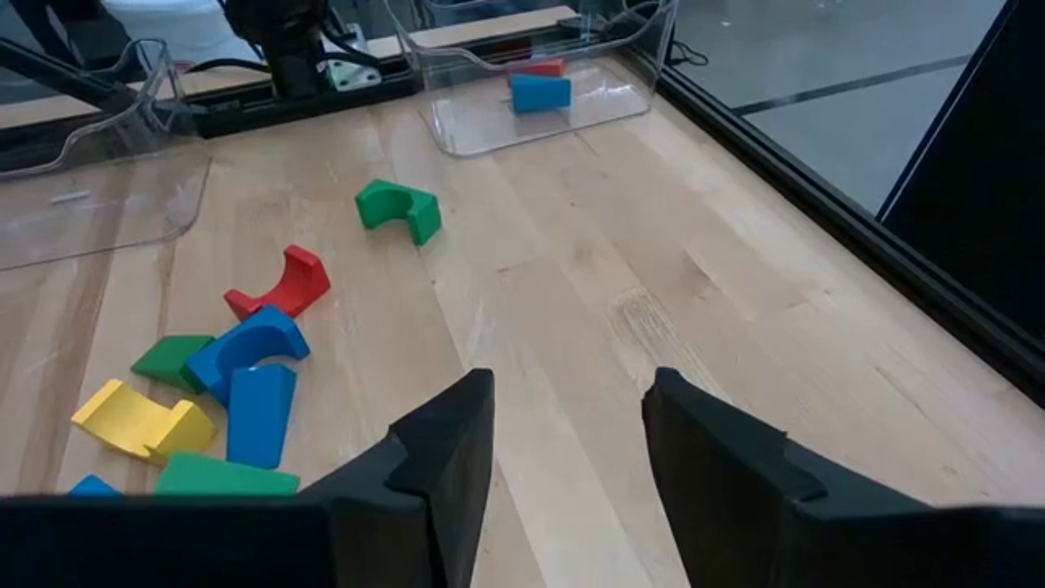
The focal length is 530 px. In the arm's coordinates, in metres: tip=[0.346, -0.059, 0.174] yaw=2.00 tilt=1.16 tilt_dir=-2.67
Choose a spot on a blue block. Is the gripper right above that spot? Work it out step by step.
Blue block: at (538, 92)
Where the gripper would land: below the picture
Error right in the picture ≈ -0.011 m
Error up in the picture ≈ 0.409 m
Picture right, in the arm's axes = (cos(yaw), sin(yaw)) = (cos(2.00), sin(2.00)) = (-0.416, 0.909)
Picture up, in the arm's axes = (-sin(yaw), cos(yaw)) = (-0.909, -0.416)
Move = error right × picture right + error up × picture up = -0.011 × (-0.416, 0.909) + 0.409 × (-0.909, -0.416) = (-0.367, -0.180) m
Goal = tip + move = (0.346, -0.059) + (-0.367, -0.180) = (-0.021, -0.239) m
Length of the move = √((-0.367)² + (-0.180)²) = 0.409 m
Lined up (within 0.02 m)? 0.409 ≥ 0.02, so no
